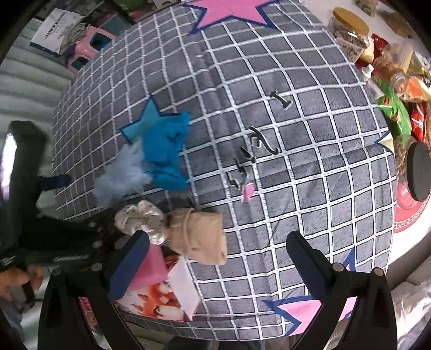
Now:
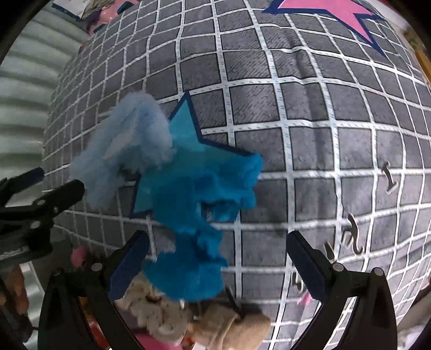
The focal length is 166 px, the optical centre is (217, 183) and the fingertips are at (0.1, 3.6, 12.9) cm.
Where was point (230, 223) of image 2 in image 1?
[181, 151]
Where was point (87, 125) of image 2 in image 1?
[92, 129]
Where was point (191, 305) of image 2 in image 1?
[166, 216]
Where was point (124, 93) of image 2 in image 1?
[116, 104]
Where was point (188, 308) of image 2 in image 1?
[165, 219]
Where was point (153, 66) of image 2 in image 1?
[130, 84]
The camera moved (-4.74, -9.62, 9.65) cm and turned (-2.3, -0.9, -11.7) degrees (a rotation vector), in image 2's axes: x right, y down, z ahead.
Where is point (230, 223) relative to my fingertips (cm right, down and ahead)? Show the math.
Same point in image 1: (181, 151)
Lens distortion: small
Corrected for the turn = (181, 151) rotated by (2.3, 0.9, 11.7) degrees = (191, 138)
Disparity in y = 138 − 223 = -85 px
Pixels from centre = 138 − 183 = -45 px
Depth = (focal length × move down − pixels from centre × move ahead) / disparity = (166 × (-9.62) − (-45) × 9.65) / (-85) = (-1596.92 − (-434.25)) / (-85) = -1162.67 / (-85) = 13.7 cm
Right of the camera = (x − centre x) × depth / focal length = (230 − 217) × 13.7 / 166 = 1.1 cm
Down from the camera = (y − centre y) × depth / focal length = (223 − 183) × 13.7 / 166 = 3.3 cm
From the fingertips = (right, down, depth) − fingertips = (1.1, 3.3, 13.7) − (0.1, 3.6, 12.9) = (1.0, -0.3, 0.8) cm
Is that point where the fingertips would close? maybe
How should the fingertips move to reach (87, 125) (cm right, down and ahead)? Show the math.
Same point in image 1: (92, 129)
Lens distortion: too large to triangulate
Depth by eye ≈ 17.3 cm
Right of the camera ≈ -18.7 cm
Down from the camera ≈ -8.4 cm
From the fingertips = (right, down, depth) − fingertips = (-18.7, -8.4, 17.3) − (0.1, 3.6, 12.9) = (-18.8, -12.0, 4.4) cm
Is that point where the fingertips would close? no
